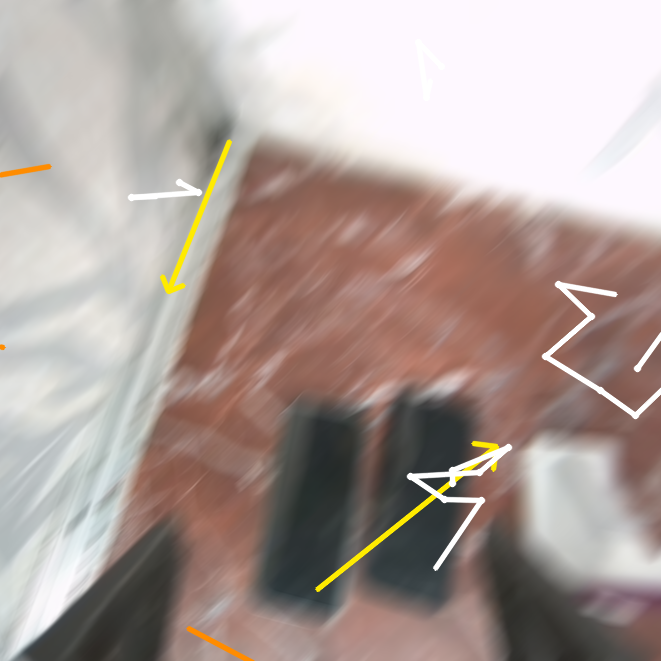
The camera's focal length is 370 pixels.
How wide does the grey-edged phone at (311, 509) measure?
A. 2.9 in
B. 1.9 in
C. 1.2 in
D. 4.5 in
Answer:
A
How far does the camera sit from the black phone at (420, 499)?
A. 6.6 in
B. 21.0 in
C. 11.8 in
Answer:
C
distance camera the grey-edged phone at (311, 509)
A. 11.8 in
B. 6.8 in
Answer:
A
